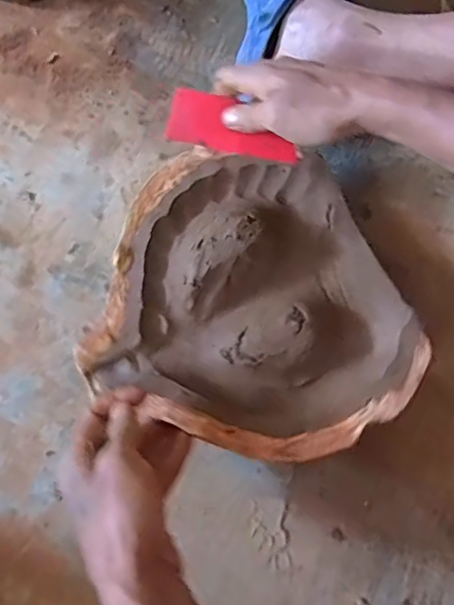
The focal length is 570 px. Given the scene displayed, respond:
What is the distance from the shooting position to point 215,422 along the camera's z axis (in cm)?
47.3

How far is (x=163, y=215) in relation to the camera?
1.670 feet

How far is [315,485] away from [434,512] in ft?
0.330

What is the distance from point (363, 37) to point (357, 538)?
431 millimetres

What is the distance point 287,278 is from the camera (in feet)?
1.668

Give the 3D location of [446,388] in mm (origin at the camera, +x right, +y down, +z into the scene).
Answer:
(196, 75, 526)

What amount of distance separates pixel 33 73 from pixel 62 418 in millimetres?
374

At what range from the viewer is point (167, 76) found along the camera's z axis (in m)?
0.614

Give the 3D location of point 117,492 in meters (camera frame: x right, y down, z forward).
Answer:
(-0.068, 0.115, 0.370)

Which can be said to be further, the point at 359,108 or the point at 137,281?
the point at 137,281

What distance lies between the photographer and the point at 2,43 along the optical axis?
2.044ft

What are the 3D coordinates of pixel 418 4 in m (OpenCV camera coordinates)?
(0.231, -0.358, 0.647)

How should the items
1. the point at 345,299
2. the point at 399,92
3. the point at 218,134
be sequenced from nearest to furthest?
the point at 399,92 → the point at 218,134 → the point at 345,299

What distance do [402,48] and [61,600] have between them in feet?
1.762

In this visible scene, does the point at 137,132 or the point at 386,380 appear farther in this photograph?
the point at 137,132

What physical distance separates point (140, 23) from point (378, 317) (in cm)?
43.0

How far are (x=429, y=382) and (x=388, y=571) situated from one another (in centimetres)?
15.6

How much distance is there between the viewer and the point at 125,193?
0.574 m

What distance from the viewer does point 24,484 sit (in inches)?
19.77

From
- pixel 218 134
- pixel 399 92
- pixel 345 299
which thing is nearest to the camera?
pixel 399 92

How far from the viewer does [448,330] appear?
0.542m

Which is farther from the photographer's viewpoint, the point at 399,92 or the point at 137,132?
the point at 137,132

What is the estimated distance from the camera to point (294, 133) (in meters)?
0.415
